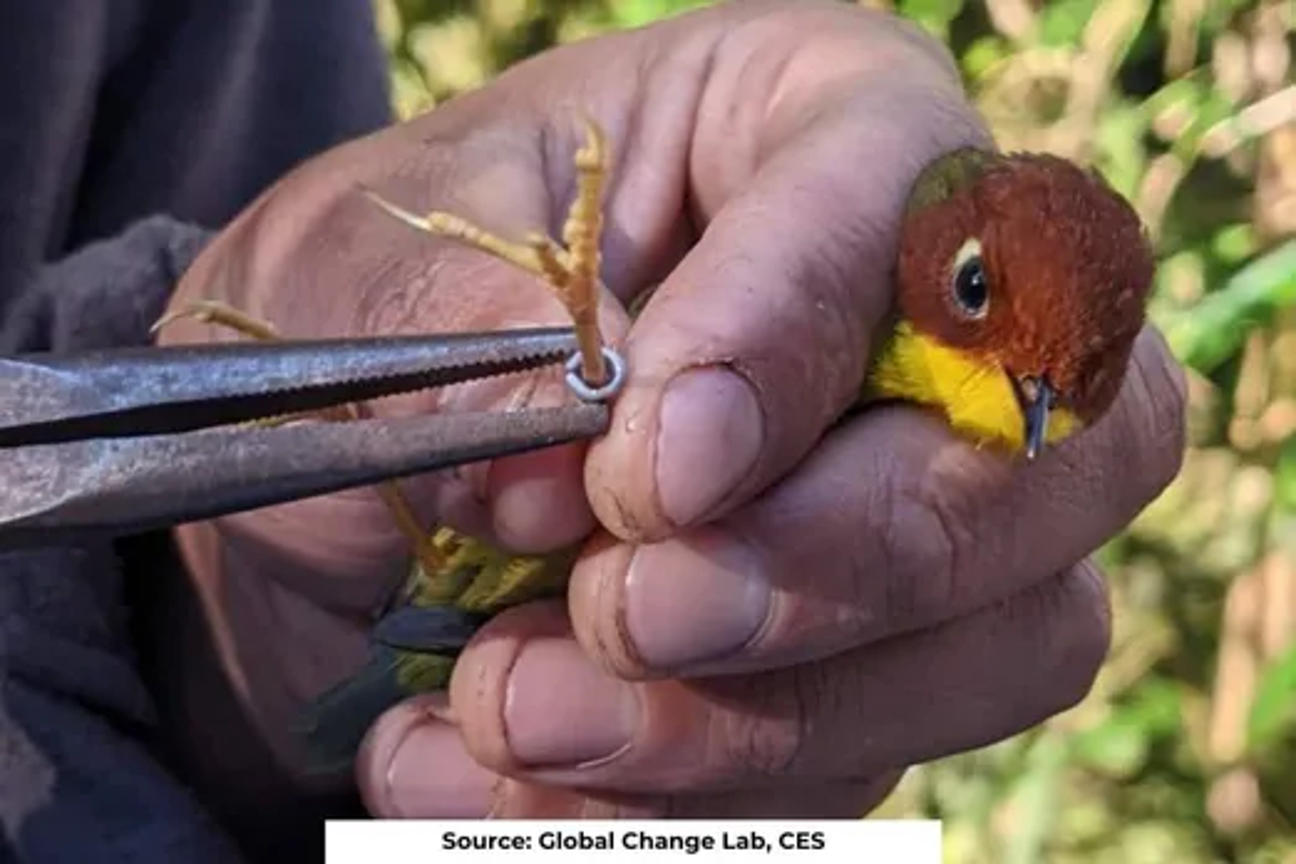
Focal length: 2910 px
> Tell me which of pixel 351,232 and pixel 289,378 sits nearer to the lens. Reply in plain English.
Should be pixel 289,378.
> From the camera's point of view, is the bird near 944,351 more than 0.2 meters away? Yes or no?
yes
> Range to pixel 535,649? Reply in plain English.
It's roughly 0.276 meters from the lens.
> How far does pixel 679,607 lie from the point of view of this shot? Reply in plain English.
Looks like 0.254 meters.
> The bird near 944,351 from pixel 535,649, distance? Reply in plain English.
0.048 meters
